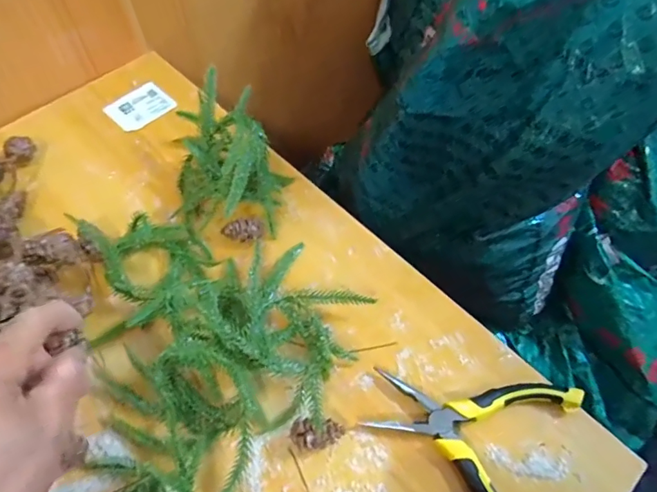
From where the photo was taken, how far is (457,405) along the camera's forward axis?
331mm

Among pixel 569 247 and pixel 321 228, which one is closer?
pixel 321 228

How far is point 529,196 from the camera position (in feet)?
1.69

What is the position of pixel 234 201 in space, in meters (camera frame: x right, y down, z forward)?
(-0.073, -0.035, 0.373)

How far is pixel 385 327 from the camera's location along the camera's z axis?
1.232 ft

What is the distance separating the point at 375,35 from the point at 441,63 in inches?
15.55

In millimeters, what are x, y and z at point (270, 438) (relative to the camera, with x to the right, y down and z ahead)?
(-40, 133, 330)

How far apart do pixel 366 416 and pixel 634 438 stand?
20.14 inches

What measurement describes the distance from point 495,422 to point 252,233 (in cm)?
23.4

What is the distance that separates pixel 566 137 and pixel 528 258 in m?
0.21

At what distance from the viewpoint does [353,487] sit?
0.32 m

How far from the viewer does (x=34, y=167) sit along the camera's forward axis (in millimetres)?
450

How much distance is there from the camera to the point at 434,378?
13.89 inches

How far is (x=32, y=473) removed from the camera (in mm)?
215

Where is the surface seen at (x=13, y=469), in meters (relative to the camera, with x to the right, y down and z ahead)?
(-0.138, 0.098, 0.210)

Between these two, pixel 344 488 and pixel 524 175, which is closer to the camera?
pixel 344 488

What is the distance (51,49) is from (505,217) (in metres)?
0.50

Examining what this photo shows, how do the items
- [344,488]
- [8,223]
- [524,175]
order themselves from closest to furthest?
[344,488]
[8,223]
[524,175]

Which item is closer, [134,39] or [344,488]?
[344,488]

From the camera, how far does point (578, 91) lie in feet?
1.35

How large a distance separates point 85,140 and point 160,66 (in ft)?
0.41

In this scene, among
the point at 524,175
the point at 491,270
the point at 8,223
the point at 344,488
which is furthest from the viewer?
the point at 491,270

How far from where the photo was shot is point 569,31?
392 millimetres
